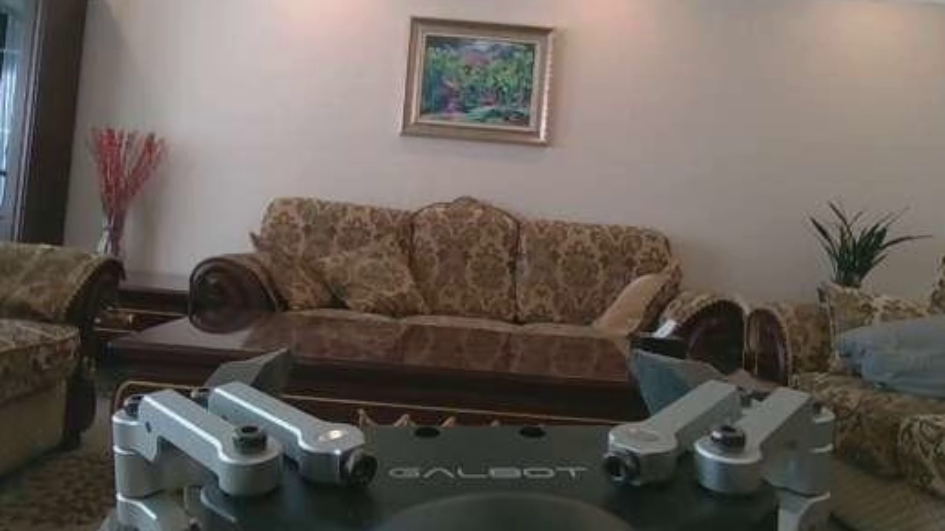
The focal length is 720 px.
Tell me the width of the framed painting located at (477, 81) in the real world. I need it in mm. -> 777 mm, roughly.
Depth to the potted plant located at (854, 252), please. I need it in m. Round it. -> Its depth is about 3.54 m.
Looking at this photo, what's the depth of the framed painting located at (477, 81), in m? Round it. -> The depth is 3.92 m.
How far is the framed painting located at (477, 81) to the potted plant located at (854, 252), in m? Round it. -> approx 2.11 m
